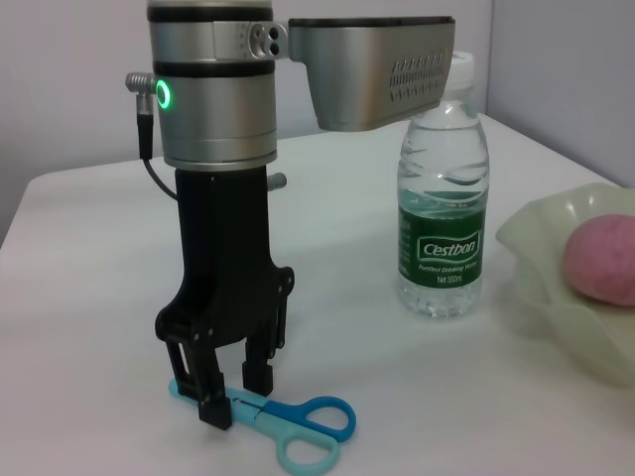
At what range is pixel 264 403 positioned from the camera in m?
0.356

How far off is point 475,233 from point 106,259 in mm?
324

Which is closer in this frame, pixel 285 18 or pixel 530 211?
pixel 530 211

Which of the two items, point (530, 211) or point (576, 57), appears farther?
point (576, 57)

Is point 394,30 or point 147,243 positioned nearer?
point 394,30

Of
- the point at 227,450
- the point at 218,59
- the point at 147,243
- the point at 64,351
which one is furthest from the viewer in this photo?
the point at 147,243

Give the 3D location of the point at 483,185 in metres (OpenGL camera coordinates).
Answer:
(0.102, 0.034, -0.387)

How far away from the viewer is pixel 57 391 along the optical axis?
38.5 cm

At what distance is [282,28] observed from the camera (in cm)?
26.5

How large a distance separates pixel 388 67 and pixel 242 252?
4.42 inches

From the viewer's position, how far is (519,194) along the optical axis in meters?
0.602

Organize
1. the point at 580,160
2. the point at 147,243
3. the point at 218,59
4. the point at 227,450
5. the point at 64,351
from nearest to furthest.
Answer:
the point at 218,59, the point at 227,450, the point at 64,351, the point at 147,243, the point at 580,160

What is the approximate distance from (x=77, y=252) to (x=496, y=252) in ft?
1.217

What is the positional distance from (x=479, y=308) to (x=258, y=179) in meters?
0.219

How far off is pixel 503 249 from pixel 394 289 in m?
0.111

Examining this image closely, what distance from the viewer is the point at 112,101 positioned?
2.440 ft

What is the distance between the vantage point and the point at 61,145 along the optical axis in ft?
2.458

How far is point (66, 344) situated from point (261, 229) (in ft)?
0.688

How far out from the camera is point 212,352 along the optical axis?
304mm

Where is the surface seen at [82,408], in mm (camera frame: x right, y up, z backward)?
(-147, -103, -370)

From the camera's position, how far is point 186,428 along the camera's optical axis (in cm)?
35.0

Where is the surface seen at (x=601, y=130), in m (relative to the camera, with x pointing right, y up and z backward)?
(0.290, 0.114, -0.633)

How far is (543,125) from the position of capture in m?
0.746
